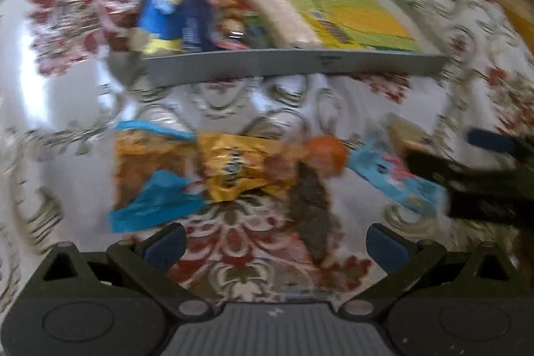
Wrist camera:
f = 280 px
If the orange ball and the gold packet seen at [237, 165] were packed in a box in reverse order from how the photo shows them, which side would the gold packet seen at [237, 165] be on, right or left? right
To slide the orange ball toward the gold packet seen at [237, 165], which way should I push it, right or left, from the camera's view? left
